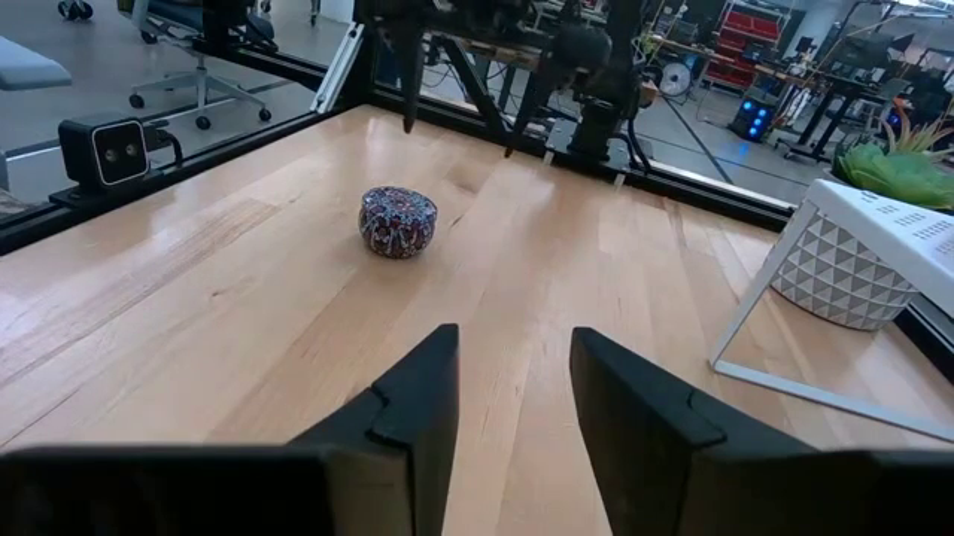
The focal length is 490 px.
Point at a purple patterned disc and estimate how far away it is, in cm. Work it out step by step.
Position in the image: (398, 213)
Edges: (359, 216), (432, 229)
Span in the image = sqrt((432 - 359)**2 + (229 - 216)**2) = 74 px
Real span ~ 5.8 cm
Distance from the camera = focal length * real span / span in the image = 490 * 5.8 / 74 = 38.4 cm
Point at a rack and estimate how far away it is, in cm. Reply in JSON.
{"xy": [750, 23], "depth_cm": 383.9}
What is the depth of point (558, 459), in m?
0.261
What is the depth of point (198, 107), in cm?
257.8
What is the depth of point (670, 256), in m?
0.522
